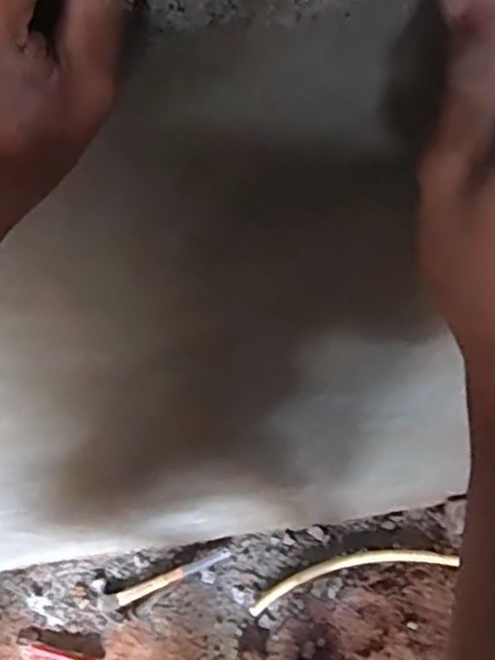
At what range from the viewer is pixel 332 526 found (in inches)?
52.35

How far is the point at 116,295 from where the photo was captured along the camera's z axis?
428 mm

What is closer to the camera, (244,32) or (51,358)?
(244,32)

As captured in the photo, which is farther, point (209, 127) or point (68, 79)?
point (209, 127)

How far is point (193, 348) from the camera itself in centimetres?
52.5

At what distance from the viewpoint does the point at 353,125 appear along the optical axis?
1.030ft

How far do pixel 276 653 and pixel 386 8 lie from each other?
1.216 metres

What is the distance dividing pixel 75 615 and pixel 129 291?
3.446ft

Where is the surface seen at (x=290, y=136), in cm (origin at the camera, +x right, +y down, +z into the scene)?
(2.0, -8.8, 31.4)

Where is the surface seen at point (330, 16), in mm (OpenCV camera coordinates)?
(32, -121, 268)

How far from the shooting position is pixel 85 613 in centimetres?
128.5

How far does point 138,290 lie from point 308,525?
101.3 cm

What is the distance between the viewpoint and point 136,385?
0.576 m

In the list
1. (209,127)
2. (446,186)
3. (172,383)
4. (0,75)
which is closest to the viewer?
(0,75)

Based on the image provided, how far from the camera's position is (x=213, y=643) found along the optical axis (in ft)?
4.159

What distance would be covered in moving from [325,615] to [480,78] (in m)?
1.212

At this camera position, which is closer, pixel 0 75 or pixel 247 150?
pixel 0 75

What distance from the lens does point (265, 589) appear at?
1.302 m

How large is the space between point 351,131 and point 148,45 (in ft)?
0.327

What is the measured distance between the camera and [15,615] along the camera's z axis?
128.3cm

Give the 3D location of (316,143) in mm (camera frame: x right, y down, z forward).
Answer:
(32, -87, 321)

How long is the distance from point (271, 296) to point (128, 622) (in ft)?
3.401

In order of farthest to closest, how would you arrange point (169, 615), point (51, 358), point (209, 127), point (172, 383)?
point (169, 615) → point (172, 383) → point (51, 358) → point (209, 127)
